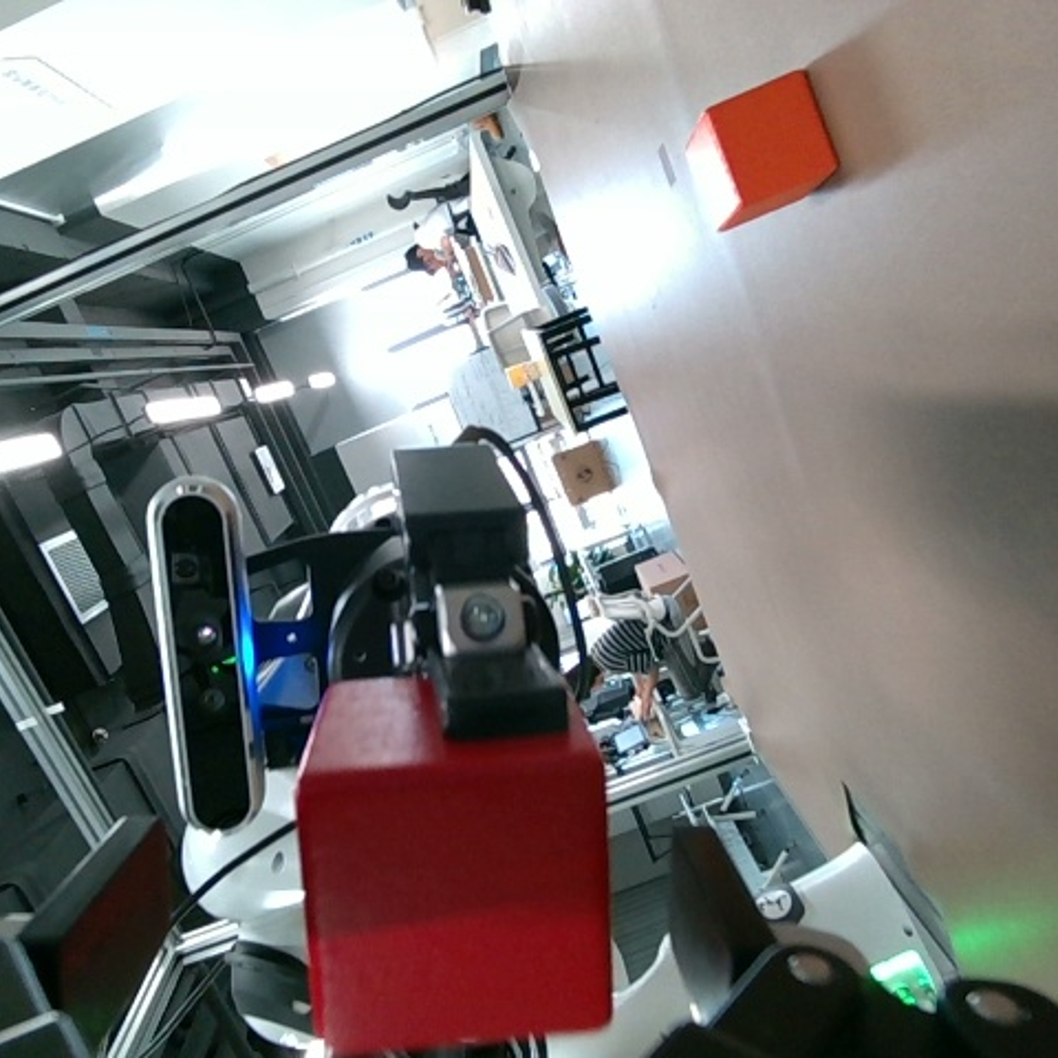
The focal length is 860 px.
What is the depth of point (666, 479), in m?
1.215
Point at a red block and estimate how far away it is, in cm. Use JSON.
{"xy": [457, 882], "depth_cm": 17.2}
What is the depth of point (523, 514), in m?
0.210
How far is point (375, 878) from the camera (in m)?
0.171
